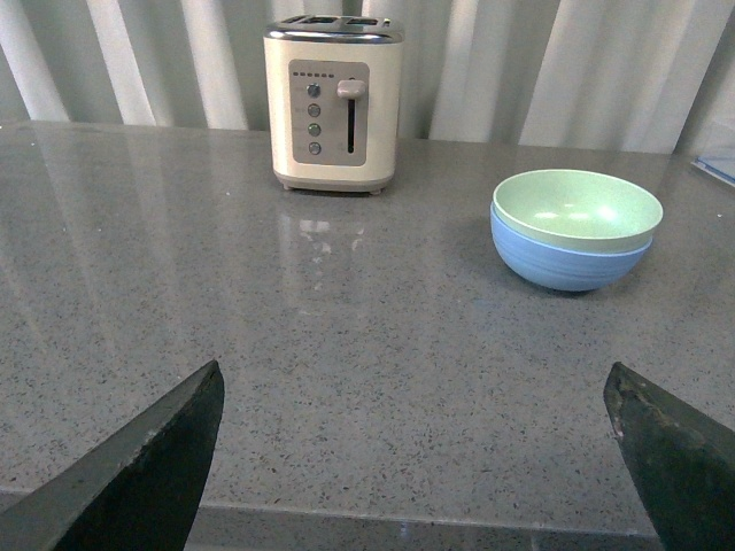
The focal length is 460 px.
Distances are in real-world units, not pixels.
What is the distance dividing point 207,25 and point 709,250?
29.96 inches

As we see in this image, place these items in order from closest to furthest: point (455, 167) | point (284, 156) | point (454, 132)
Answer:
point (284, 156) < point (455, 167) < point (454, 132)

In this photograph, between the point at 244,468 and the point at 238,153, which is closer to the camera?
the point at 244,468

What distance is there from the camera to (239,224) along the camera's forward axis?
1.619ft

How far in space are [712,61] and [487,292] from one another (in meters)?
0.659

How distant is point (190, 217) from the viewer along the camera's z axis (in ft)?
1.663

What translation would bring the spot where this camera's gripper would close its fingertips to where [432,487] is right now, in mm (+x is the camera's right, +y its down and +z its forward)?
(25, 86, 138)

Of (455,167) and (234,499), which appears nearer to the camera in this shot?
(234,499)

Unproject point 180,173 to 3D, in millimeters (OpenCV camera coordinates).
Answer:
(-254, -148, 623)

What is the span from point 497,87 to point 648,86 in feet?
0.787

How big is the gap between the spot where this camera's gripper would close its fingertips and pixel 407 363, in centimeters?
22.0

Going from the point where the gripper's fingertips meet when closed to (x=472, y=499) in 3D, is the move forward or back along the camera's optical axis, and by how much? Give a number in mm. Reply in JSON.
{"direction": "forward", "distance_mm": 132}

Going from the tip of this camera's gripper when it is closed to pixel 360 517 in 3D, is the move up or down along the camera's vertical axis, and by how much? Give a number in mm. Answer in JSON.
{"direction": "down", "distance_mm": 95}

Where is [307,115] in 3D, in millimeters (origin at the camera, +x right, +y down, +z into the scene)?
(-66, -183, 502)

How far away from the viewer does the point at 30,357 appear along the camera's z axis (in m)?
0.310

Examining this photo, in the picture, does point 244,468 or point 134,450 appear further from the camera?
point 244,468

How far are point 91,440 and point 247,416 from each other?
0.086 meters

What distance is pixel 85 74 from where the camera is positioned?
0.801 m

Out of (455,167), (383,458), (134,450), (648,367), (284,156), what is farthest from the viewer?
(455,167)

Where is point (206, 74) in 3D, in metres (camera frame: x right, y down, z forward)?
(-0.271, -0.350, 0.766)

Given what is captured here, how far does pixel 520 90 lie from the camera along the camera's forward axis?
76.1cm

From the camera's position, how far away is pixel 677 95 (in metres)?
0.733

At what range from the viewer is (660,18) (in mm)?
692

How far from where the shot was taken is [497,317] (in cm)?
36.6

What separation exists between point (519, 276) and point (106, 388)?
1.114ft

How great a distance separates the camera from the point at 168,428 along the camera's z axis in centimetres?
7.6

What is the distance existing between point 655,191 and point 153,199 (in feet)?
2.184
